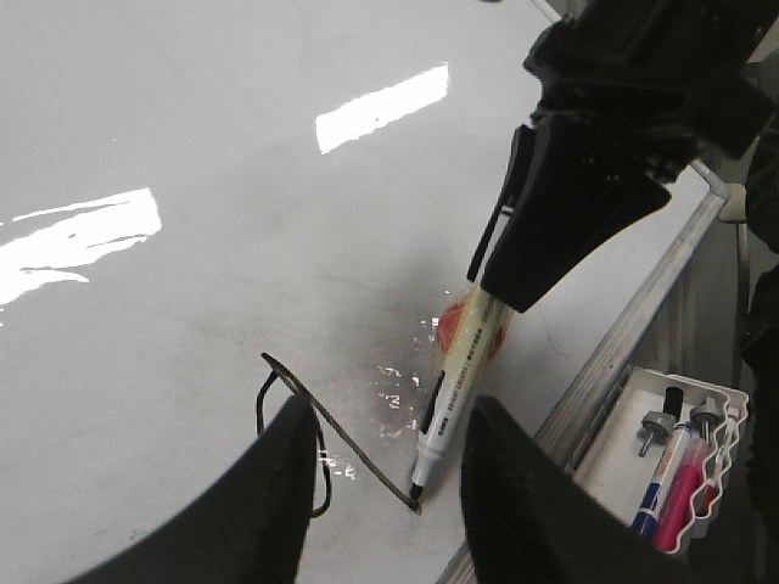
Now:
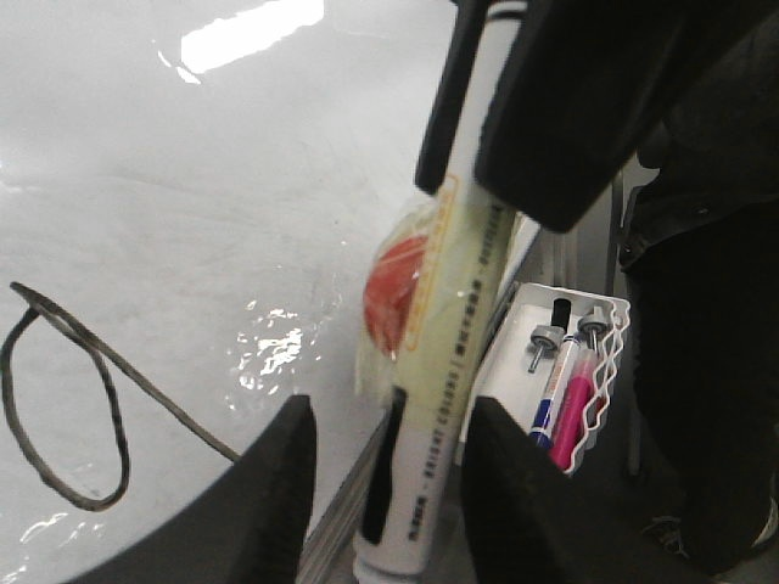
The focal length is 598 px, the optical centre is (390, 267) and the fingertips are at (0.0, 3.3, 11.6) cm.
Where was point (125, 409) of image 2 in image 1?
[329, 448]
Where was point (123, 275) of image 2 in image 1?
[327, 351]
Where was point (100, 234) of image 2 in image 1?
[313, 320]
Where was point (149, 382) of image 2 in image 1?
[343, 430]
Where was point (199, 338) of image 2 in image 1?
[374, 400]
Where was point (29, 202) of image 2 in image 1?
[271, 297]
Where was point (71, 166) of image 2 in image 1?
[295, 271]
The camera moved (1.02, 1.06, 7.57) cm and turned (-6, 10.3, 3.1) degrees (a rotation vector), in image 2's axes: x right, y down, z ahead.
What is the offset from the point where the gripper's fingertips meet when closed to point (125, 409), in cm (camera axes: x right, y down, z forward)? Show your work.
Match in image 1: (329, 448)
Lens distortion: small
With the camera's turn undone = (329, 448) rotated by (6, -10.3, -3.1) degrees = (229, 392)
Shift in x = 229 - 125 = 104 px
Pixels from centre = 229 - 390 = -161 px
Depth = (focal length * move right - pixels from centre * move ahead) / shift = (598 * 1.02 - (-161) * 7.57) / 104 = (609.96 - (-1218.77)) / 104 = 1828.73 / 104 = 17.6 cm
Right of the camera = (x - centre x) * depth / focal length = (125 - 390) * 17.6 / 598 = -7.8 cm
Down from the camera = (y - centre y) * depth / focal length = (409 - 267) * 17.6 / 598 = 4.2 cm
Offset = (right, down, depth) - fingertips = (-7.8, 4.2, 17.6) - (0.0, 3.3, 11.6) = (-7.8, 0.9, 6.0) cm
Would closing now pinch that exact spot? no
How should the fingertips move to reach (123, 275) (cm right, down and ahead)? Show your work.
Match in image 1: (327, 351)
Lens distortion: small
With the camera's turn undone = (327, 351) rotated by (6, -10.3, -3.1) degrees = (219, 296)
Shift in x = 219 - 123 = 96 px
Pixels from centre = 219 - 390 = -171 px
Depth = (focal length * move right - pixels from centre * move ahead) / shift = (598 * 1.02 - (-171) * 7.57) / 96 = (609.96 - (-1294.47)) / 96 = 1904.43 / 96 = 19.8 cm
Right of the camera = (x - centre x) * depth / focal length = (123 - 390) * 19.8 / 598 = -8.8 cm
Down from the camera = (y - centre y) * depth / focal length = (275 - 267) * 19.8 / 598 = 0.3 cm
Offset = (right, down, depth) - fingertips = (-8.8, 0.3, 19.8) - (0.0, 3.3, 11.6) = (-8.8, -3.0, 8.2) cm
Would closing now pinch that exact spot? no
